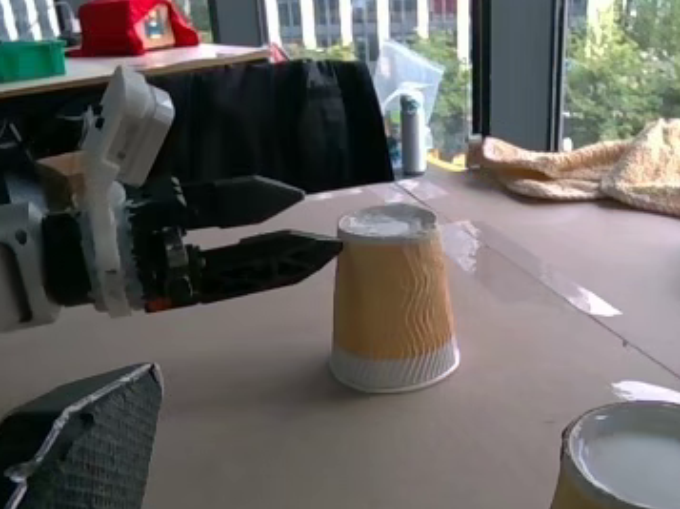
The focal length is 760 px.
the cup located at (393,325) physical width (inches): 2.4
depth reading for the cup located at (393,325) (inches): 15.1
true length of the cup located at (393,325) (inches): 3.9
